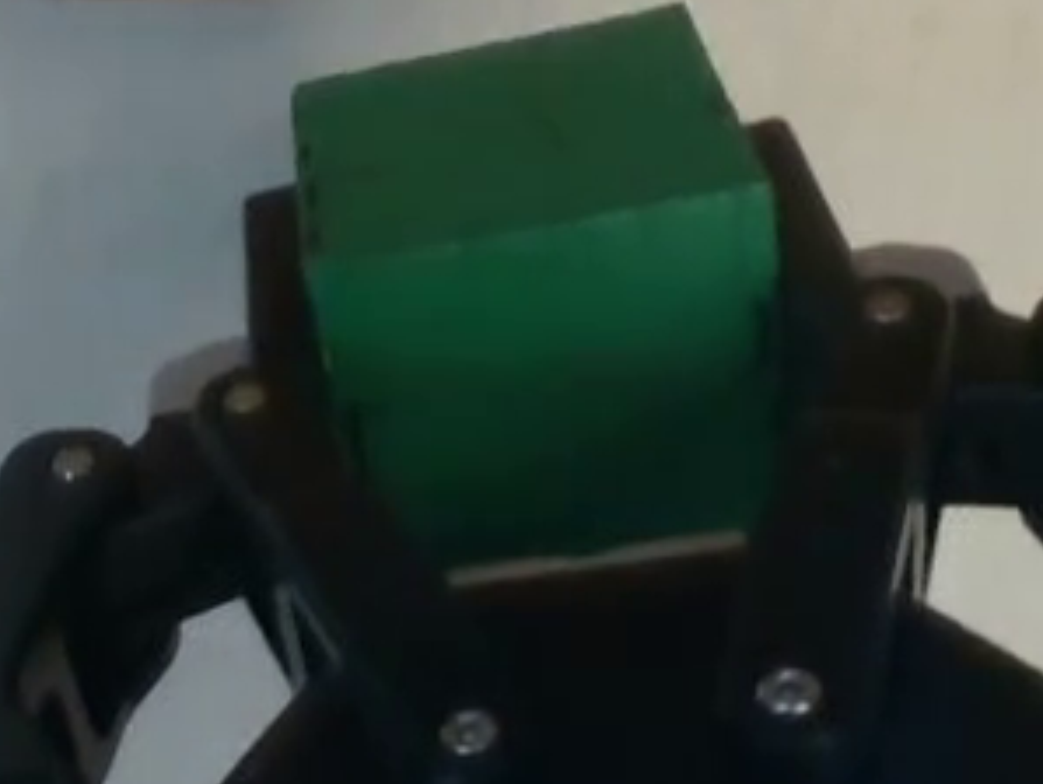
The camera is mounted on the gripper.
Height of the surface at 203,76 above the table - 0 in
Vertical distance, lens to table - 13 in
